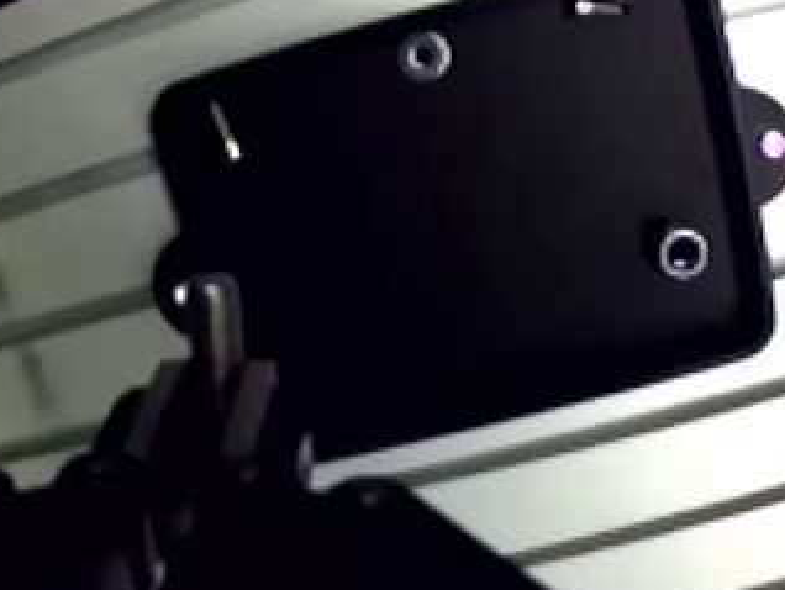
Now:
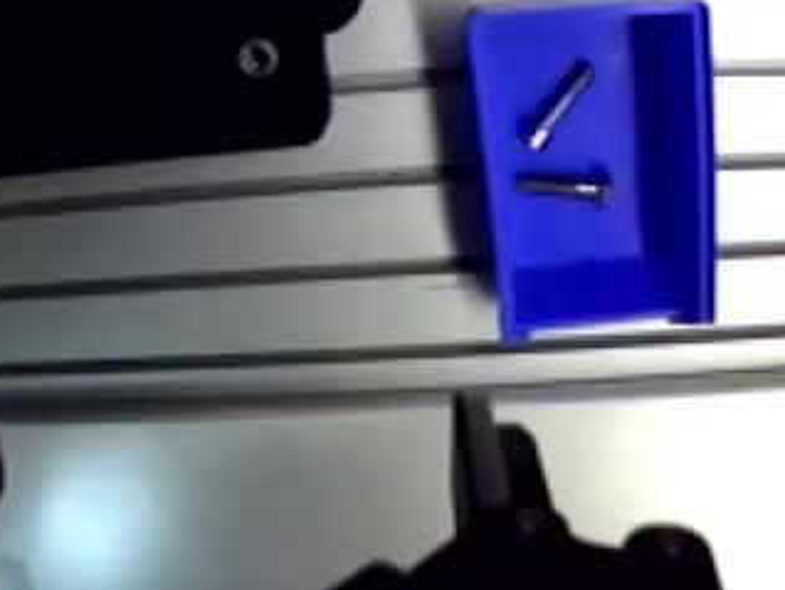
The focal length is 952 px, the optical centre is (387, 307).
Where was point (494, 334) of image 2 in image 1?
out of view
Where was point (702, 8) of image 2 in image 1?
out of view
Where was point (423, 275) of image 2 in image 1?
out of view
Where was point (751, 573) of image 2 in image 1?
out of view
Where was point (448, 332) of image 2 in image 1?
out of view
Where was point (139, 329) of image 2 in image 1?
out of view
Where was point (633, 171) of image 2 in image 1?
out of view
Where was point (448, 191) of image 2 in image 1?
out of view
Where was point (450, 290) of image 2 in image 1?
out of view
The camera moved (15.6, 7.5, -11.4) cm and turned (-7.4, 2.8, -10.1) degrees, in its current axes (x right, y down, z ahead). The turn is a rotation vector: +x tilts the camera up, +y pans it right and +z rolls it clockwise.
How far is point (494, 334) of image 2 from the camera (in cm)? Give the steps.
Same point in image 1: out of view, so can't triangulate
Depth by eye ≈ 51.0 cm
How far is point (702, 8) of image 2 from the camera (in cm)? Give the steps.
Same point in image 1: out of view, so can't triangulate
Depth by eye ≈ 36.2 cm
